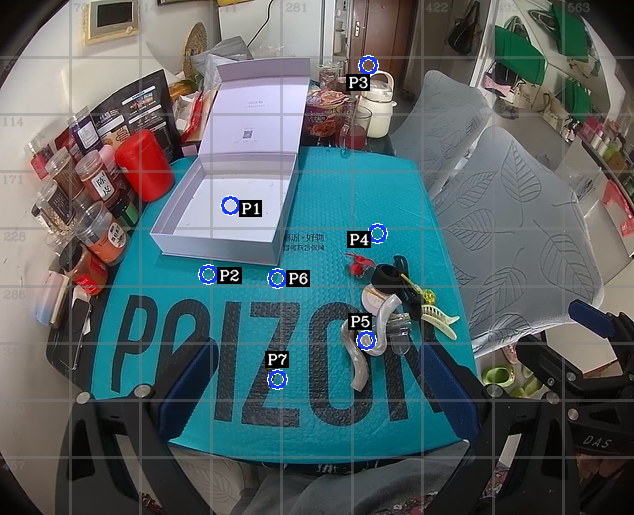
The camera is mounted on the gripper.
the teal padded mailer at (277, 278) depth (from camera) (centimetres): 36.6
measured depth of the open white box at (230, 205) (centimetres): 44.0
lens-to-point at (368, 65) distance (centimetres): 274.1
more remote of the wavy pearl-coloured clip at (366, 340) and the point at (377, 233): point at (377, 233)
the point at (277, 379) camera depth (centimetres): 28.9
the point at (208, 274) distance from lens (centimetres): 36.6
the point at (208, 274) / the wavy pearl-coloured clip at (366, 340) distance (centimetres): 26.1
